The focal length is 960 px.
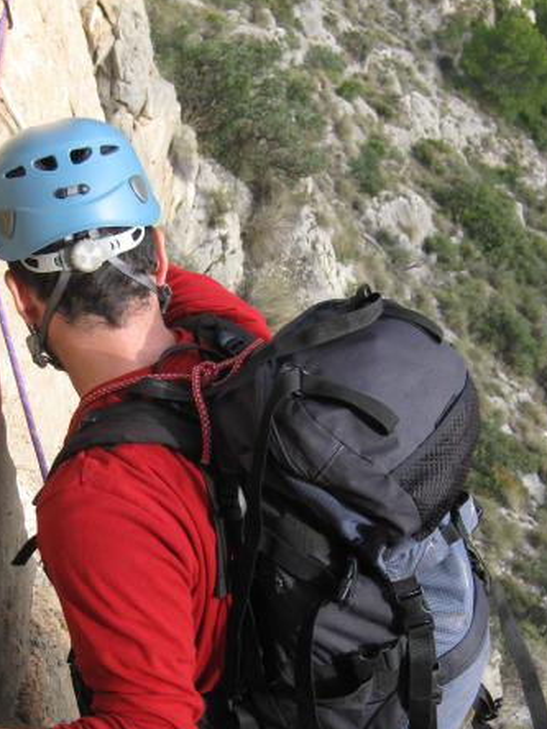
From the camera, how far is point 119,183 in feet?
8.94

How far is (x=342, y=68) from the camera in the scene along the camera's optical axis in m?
36.8

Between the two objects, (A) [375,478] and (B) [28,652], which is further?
(B) [28,652]

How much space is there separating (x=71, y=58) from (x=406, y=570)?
14.1 ft

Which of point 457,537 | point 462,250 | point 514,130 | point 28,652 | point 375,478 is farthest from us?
point 514,130

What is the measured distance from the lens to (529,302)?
36.5 metres

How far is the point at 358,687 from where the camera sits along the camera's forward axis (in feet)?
6.63

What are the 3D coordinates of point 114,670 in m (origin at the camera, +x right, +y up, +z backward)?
(-0.32, -0.62, -1.87)

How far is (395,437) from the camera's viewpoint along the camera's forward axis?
203 cm

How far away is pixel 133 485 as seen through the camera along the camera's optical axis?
197cm

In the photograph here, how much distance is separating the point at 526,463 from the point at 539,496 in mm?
1038

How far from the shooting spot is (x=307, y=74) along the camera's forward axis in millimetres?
34207

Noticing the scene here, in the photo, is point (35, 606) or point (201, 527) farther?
point (35, 606)

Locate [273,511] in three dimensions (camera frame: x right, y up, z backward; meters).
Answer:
(0.00, -0.31, -2.01)

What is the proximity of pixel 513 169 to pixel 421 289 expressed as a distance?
517 inches

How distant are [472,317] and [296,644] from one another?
32350 mm

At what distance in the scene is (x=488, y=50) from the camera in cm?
4571

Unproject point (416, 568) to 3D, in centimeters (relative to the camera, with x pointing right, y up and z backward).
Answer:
(33, -47, -219)

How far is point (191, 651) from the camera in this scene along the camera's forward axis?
1.98 meters

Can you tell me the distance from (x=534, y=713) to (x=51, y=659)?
1.72 metres

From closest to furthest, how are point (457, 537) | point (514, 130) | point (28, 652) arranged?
1. point (457, 537)
2. point (28, 652)
3. point (514, 130)

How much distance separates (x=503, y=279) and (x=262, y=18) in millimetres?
12455
